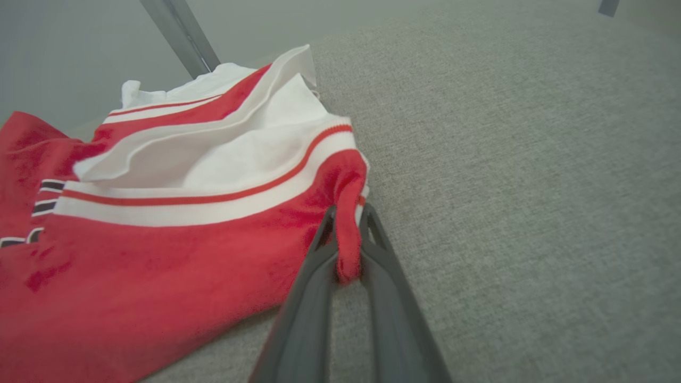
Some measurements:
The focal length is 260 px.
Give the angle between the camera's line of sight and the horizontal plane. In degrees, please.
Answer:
51
